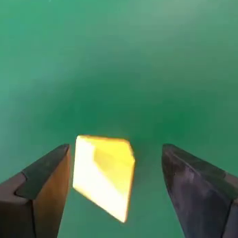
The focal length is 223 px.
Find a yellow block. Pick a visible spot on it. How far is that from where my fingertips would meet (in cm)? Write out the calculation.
Where the fingertips would meet: at (119, 155), depth ≈ 11.0 cm
Yellow block: at (103, 174), depth ≈ 10.7 cm
Forward = object depth − fingertip depth = 10.7 − 11.0 = -0.3 cm
Right of the fingertips ≈ -0.7 cm
Down from the fingertips ≈ 0.9 cm
Straight-line distance = √(forward² + right² + down²) = √((-0.3)² + (-0.7)² + 0.9²) = 1.2 cm
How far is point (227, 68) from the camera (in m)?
0.111
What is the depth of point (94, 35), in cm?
10.8
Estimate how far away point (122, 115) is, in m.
0.117
